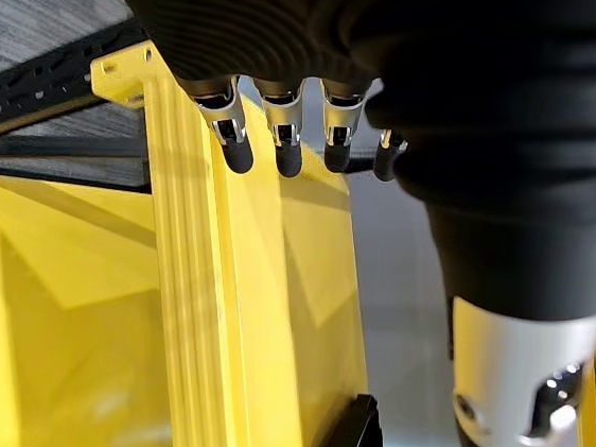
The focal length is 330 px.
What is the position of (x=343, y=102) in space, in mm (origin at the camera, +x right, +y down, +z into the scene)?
(19, -51, 146)

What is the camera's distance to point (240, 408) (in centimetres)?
20.7

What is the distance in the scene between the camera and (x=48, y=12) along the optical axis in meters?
0.679

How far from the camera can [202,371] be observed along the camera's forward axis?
20.3cm

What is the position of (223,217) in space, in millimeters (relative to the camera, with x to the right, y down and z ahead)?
(-50, -4, 223)

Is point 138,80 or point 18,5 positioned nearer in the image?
point 138,80

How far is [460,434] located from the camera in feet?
0.219

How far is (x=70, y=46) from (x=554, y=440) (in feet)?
1.148

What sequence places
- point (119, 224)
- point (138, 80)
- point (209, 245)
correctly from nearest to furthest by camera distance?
point (209, 245), point (138, 80), point (119, 224)

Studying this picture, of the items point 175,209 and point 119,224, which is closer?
point 175,209

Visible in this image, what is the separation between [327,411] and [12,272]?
16.52 inches

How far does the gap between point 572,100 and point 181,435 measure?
248 mm

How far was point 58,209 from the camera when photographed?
1.566 ft

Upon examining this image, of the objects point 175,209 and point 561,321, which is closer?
point 561,321

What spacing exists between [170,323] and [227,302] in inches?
1.52

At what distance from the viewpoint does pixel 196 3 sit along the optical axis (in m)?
0.070

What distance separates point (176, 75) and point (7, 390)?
48.3 centimetres

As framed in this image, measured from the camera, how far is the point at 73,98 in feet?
0.862

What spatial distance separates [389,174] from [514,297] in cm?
12.3

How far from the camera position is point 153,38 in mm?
84

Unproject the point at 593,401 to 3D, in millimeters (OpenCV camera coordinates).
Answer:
(509, 307, 545)

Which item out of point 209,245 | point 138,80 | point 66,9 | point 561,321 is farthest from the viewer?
point 66,9

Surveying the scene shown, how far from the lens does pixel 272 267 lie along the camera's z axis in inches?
10.87
